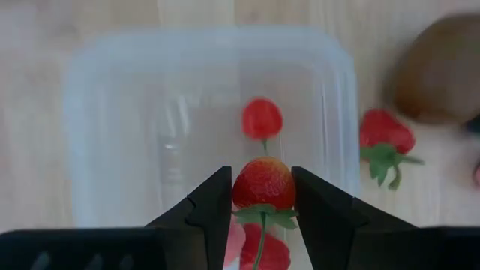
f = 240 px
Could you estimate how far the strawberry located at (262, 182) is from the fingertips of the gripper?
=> around 0.6 in
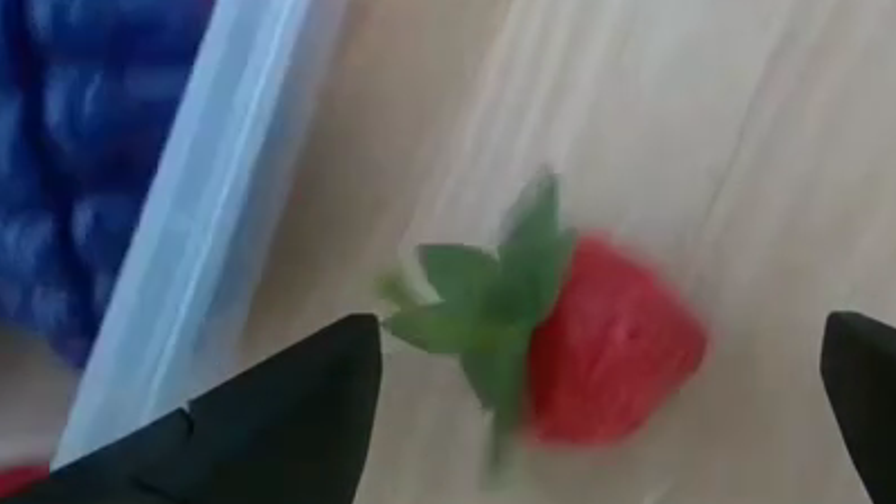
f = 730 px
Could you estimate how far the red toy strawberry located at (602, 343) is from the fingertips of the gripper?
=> around 0.6 in
